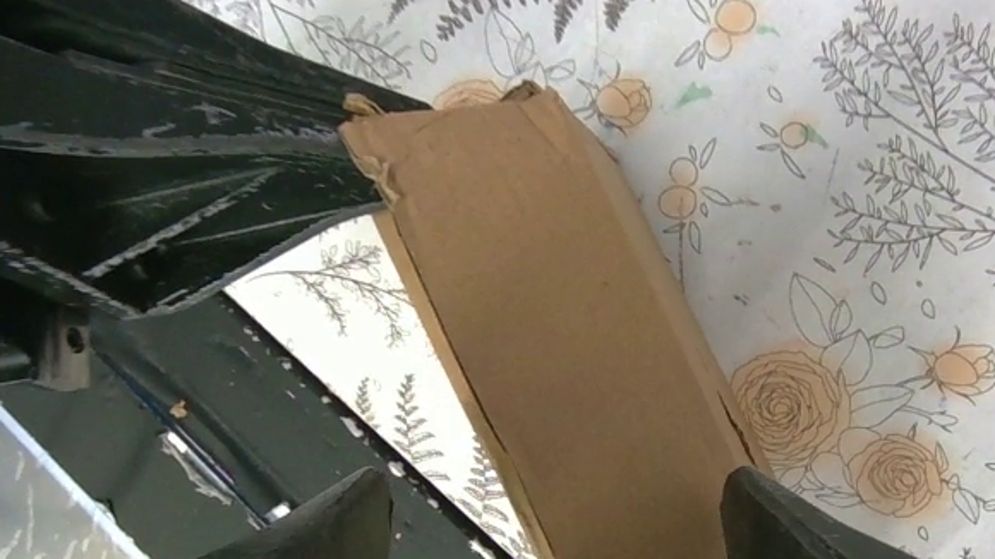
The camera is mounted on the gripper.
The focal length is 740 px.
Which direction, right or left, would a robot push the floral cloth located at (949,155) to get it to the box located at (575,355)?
Left
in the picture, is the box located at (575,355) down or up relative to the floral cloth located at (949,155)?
Down
